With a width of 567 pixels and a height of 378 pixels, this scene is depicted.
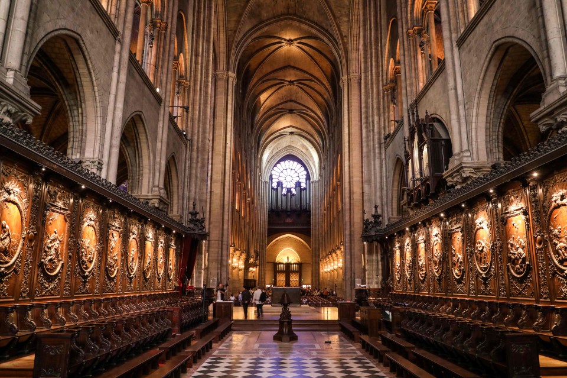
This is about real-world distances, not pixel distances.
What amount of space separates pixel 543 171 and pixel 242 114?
29630 millimetres

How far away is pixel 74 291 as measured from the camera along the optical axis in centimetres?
818

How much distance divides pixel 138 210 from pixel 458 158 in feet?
26.2

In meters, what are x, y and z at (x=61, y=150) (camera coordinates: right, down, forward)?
(-10.08, -1.74, 20.14)

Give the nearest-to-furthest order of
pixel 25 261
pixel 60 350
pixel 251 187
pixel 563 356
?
pixel 60 350 → pixel 563 356 → pixel 25 261 → pixel 251 187

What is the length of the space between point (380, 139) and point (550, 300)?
48.2 feet

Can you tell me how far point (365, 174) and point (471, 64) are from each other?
1138 cm

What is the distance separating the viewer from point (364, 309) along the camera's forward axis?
1114cm

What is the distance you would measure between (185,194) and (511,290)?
45.4ft

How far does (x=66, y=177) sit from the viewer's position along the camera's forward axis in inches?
291

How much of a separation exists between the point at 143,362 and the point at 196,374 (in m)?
1.78

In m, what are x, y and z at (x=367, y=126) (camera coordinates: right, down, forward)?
(4.20, -3.12, 22.11)

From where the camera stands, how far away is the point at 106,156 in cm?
1029

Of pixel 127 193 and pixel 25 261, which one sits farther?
pixel 127 193

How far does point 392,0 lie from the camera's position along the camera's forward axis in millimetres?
19391

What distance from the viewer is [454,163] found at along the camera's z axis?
10.7 metres

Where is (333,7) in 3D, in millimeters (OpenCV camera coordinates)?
(3080, -11061, 27031)

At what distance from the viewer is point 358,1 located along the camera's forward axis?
25.5 metres

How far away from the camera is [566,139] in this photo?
19.3ft

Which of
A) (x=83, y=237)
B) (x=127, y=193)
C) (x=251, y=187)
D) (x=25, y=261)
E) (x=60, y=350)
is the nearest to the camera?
(x=60, y=350)

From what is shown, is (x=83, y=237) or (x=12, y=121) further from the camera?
(x=83, y=237)

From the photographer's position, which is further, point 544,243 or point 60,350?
point 544,243

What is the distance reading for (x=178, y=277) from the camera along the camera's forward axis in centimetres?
1667
